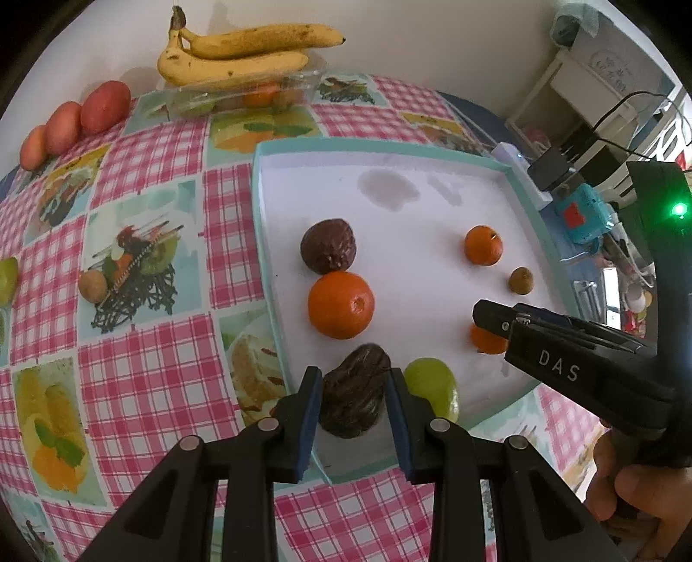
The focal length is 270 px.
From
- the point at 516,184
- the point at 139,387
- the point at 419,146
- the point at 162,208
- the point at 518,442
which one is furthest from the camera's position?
the point at 516,184

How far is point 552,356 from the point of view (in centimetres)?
8.1

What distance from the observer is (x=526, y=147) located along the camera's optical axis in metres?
0.412

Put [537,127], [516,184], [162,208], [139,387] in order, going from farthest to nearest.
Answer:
[537,127] > [516,184] > [162,208] > [139,387]

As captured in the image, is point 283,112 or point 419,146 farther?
point 283,112

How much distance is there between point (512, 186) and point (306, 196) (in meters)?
0.250

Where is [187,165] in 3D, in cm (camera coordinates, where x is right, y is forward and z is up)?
(-14.4, 17.8, 12.3)

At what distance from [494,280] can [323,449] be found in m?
0.200

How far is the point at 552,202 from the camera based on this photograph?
13.59 inches

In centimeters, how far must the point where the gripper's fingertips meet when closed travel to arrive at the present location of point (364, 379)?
1.0

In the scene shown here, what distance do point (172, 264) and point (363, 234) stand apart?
0.470 feet

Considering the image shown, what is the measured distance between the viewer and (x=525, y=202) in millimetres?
251

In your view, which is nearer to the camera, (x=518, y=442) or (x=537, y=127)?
(x=518, y=442)

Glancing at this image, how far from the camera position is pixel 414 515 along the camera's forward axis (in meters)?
0.138

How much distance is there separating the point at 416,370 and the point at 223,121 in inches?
11.70

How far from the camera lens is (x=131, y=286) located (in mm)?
143

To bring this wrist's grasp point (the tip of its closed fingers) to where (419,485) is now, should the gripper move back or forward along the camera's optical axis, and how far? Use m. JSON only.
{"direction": "forward", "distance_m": 0.021}

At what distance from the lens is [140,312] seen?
0.139 m

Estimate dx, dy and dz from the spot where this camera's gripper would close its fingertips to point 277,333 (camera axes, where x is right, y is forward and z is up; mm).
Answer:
(-38, 4, 20)

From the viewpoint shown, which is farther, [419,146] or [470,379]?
[419,146]

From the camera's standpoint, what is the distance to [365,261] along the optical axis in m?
0.188

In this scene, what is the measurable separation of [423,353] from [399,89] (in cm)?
41.1

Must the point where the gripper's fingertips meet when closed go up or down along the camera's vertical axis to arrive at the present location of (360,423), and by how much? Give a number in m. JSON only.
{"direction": "down", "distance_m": 0.021}

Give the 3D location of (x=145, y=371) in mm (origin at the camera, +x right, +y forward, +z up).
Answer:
(-131, 129, -43)

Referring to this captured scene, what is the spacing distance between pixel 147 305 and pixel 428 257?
0.213 meters

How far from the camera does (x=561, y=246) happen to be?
0.295 meters

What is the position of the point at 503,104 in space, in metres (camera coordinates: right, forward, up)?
(0.363, 0.418, 0.474)
